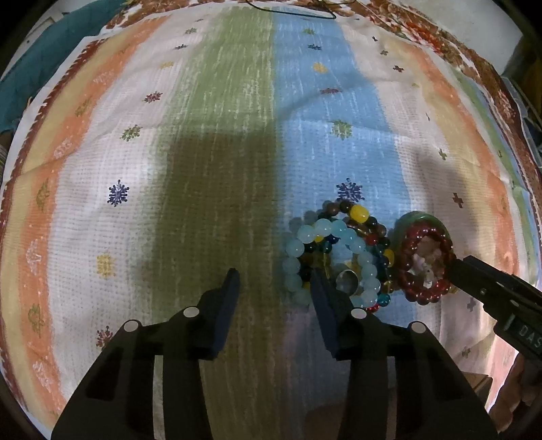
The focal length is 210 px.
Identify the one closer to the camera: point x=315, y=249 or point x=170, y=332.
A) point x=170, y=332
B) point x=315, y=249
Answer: A
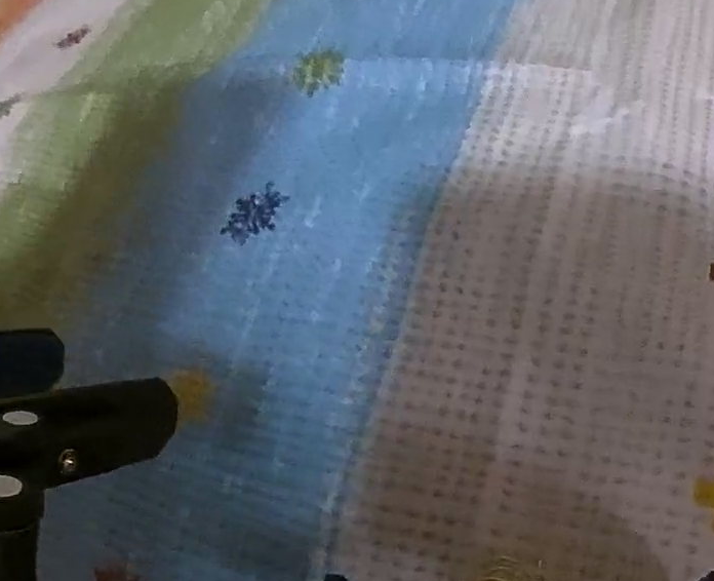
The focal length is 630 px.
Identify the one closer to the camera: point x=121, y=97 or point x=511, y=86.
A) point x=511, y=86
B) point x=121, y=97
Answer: A
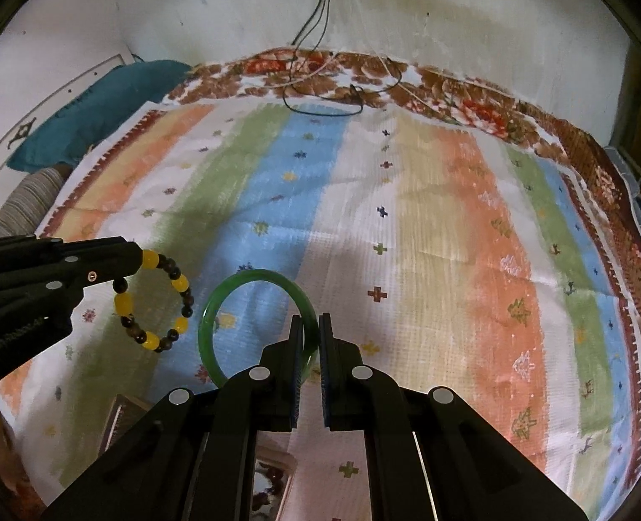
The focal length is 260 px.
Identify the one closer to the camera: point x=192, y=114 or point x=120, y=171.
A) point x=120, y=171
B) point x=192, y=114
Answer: A
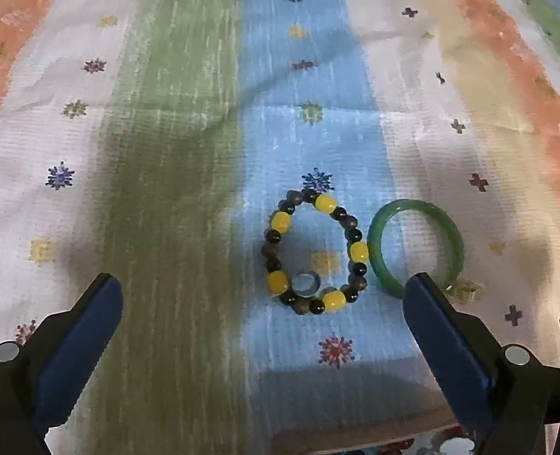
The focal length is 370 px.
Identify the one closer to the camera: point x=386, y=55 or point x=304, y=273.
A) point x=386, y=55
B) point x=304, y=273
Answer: B
